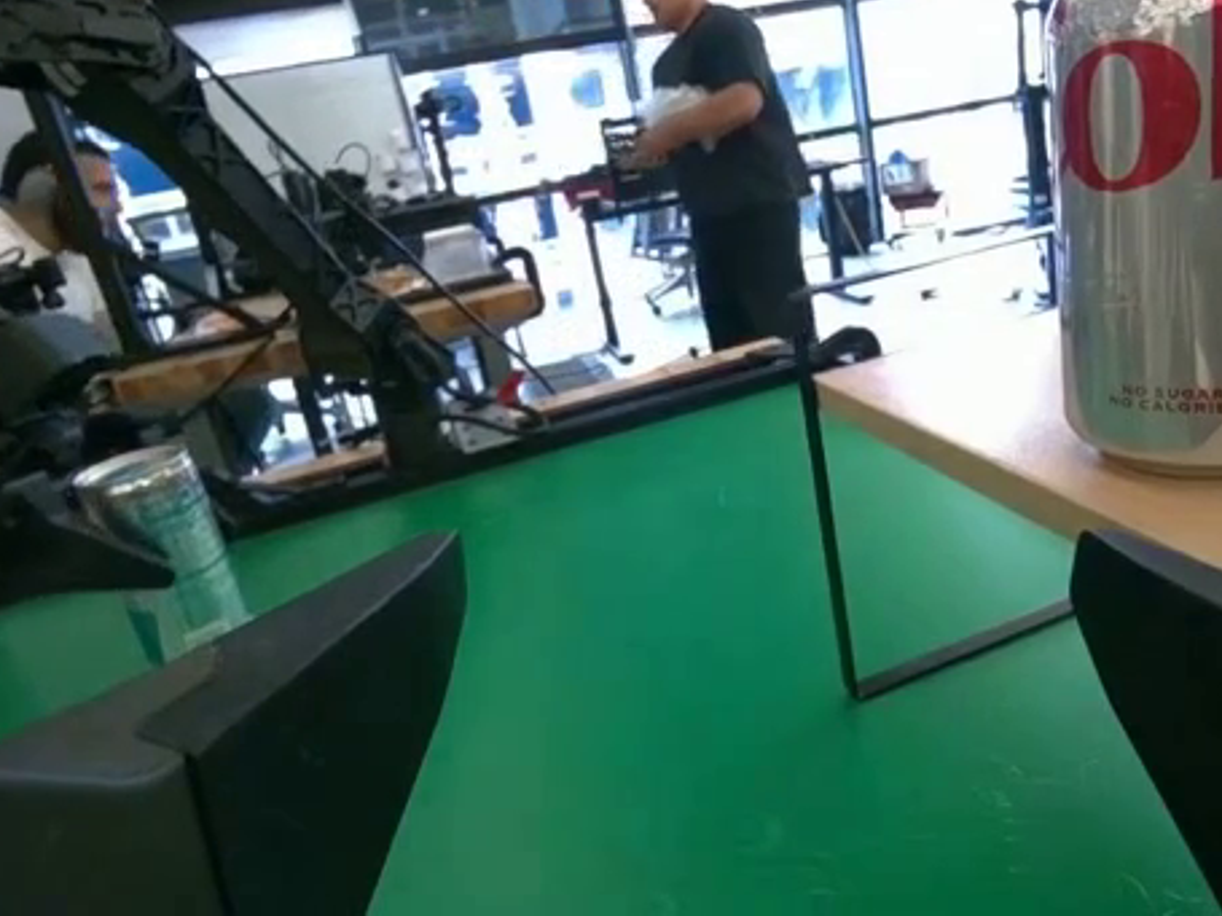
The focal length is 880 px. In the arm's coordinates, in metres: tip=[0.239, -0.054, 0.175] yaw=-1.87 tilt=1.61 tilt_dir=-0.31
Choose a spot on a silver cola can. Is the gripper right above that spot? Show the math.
Silver cola can: pixel (1215, 73)
Spot straight below the gripper: below the image
Gap right in the image ≈ 0.096 m
Gap up in the image ≈ 0.082 m
Image right, in the arm's axes = (cos(yaw), sin(yaw)) = (cos(-1.87), sin(-1.87)) = (-0.295, -0.956)
Image up, in the arm's axes = (-sin(yaw), cos(yaw)) = (0.956, -0.295)
Move = gap right × image right + gap up × image up = 0.096 × (-0.295, -0.956) + 0.082 × (0.956, -0.295) = (0.050, -0.116) m
New position = tip + move = (0.239, -0.054) + (0.050, -0.116) = (0.289, -0.170) m
Length of the move = √(0.050² + (-0.116)²) = 0.126 m
Lined up (within 0.02 m)? 0.126 ≥ 0.02, so no
